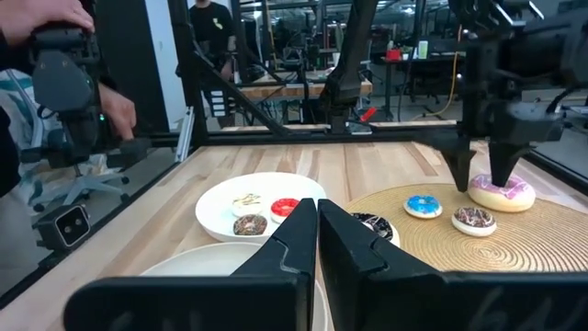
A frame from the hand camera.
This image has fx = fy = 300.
Query: To make space for a caption beside the tiny red donut at pixel (285,205), away from the tiny blue donut at pixel (424,207), should the image be padded on the left or right edge?
Result: Left
Query: Turn this photo 90° to the right: does the tiny red donut at pixel (285,205) end up above or below the tiny blue donut at pixel (424,207)?
Result: Above
